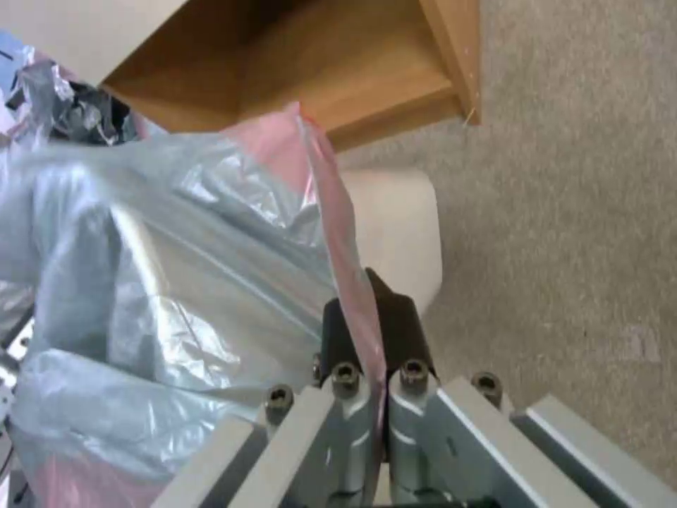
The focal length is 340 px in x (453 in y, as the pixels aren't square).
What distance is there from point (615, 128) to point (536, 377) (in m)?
0.209

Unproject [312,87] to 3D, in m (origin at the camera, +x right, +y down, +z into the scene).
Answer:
(-0.040, -0.187, 0.516)

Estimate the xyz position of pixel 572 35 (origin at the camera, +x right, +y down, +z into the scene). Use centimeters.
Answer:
(26.8, -18.6, 38.7)

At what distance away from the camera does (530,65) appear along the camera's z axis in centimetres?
40.6

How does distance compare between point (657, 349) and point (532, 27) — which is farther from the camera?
point (532, 27)

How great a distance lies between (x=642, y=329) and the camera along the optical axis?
30.3 cm

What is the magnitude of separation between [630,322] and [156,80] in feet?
2.003

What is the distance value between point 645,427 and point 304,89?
0.496m

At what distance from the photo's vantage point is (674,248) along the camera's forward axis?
304 millimetres

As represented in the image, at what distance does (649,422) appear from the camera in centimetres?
29.1

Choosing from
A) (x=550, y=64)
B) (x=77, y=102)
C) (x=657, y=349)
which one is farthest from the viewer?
(x=77, y=102)

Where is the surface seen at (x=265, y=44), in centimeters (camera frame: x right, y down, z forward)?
(-12.8, -27.6, 60.1)

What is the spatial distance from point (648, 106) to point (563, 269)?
0.146 metres

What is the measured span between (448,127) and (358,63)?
14.0 cm

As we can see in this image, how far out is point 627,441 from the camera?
296 mm

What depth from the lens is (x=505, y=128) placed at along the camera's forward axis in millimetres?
408

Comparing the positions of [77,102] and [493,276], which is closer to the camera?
[493,276]

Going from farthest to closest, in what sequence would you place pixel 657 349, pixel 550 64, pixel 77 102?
pixel 77 102, pixel 550 64, pixel 657 349

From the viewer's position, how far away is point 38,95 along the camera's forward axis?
1039 mm

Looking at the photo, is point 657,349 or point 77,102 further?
point 77,102

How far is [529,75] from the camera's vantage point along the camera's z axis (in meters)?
0.405

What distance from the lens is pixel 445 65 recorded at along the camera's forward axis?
1.311ft

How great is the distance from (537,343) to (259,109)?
48.3cm
